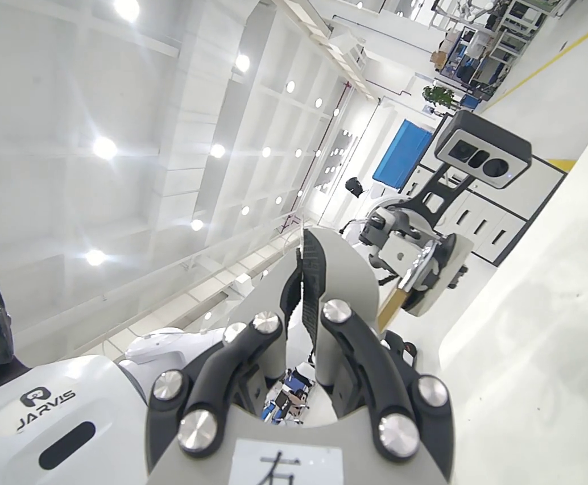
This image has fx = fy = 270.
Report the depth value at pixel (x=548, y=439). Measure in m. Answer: Depth: 0.22 m.
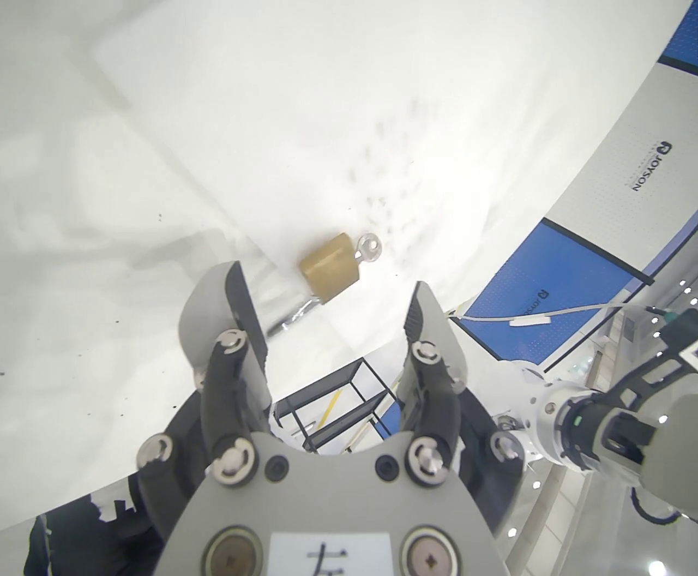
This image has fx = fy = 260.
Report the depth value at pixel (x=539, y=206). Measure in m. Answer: Depth: 0.39 m.
